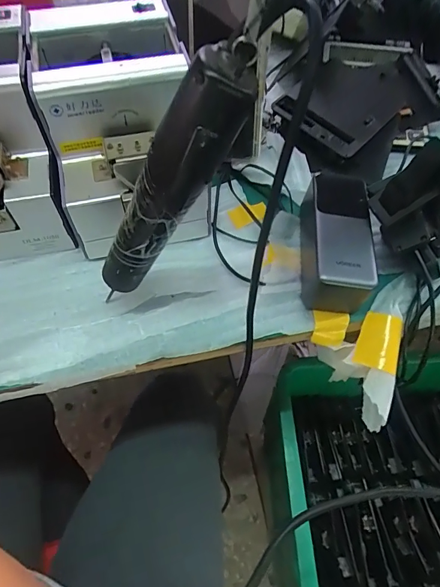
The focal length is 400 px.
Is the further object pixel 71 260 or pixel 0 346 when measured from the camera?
pixel 71 260

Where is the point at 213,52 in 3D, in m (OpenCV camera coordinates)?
(-0.003, -0.117, 0.195)

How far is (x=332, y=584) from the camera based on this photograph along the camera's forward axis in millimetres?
565

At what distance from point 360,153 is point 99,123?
277 millimetres

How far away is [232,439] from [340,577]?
18.60 inches

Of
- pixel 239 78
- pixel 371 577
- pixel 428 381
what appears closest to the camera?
pixel 239 78

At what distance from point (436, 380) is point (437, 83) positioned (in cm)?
45.3

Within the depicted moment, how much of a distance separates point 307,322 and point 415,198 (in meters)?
0.140

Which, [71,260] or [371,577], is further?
[371,577]

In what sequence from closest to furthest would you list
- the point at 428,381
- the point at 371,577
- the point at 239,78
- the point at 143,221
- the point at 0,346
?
1. the point at 239,78
2. the point at 143,221
3. the point at 0,346
4. the point at 371,577
5. the point at 428,381

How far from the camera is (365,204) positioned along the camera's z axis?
375mm

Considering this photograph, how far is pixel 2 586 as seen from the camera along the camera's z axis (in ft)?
0.672

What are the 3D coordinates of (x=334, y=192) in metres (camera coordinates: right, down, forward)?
(0.110, -0.096, 0.382)

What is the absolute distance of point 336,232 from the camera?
360 millimetres

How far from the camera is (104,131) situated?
340mm

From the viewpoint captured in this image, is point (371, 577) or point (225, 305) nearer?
point (225, 305)

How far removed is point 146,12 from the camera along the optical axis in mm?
350

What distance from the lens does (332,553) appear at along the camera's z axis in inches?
23.11

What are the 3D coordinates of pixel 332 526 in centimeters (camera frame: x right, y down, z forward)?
(17.1, 35.3, 60.6)

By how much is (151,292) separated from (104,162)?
0.118m

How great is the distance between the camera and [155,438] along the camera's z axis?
0.486 m

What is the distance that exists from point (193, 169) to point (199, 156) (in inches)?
0.42

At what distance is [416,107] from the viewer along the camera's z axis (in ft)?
1.555
